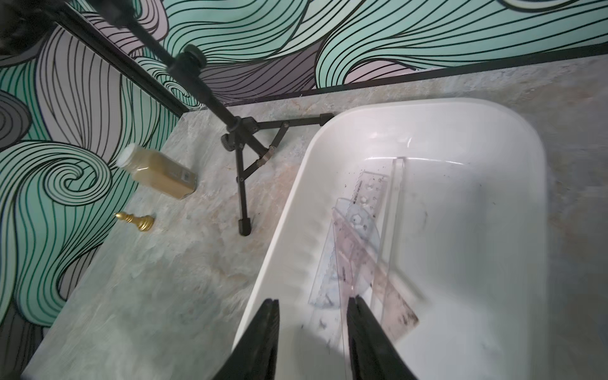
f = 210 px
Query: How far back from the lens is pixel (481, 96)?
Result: 22.4 centimeters or so.
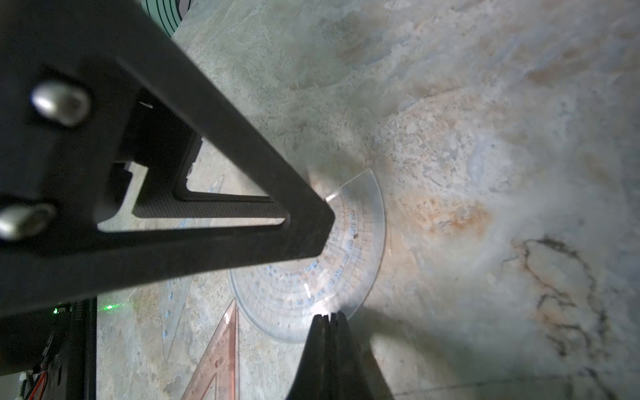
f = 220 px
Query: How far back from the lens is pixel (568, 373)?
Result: 6.3 centimeters or so.
